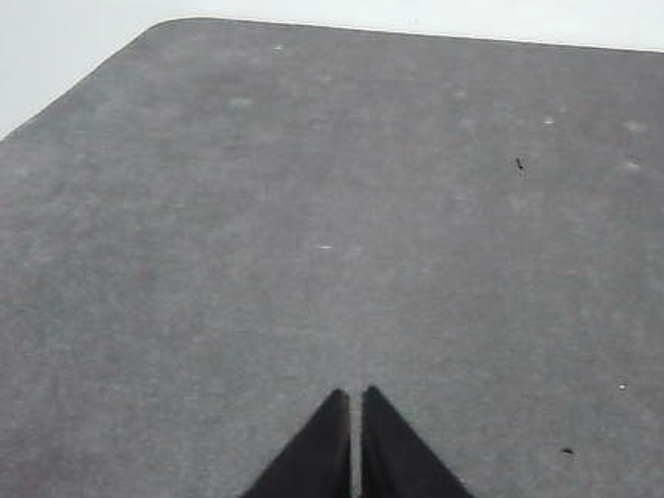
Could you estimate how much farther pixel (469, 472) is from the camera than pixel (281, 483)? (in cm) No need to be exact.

17

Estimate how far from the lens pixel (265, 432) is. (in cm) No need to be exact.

27

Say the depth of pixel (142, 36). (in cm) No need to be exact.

66

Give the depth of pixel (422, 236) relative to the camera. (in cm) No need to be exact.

39

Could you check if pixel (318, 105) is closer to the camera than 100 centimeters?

yes

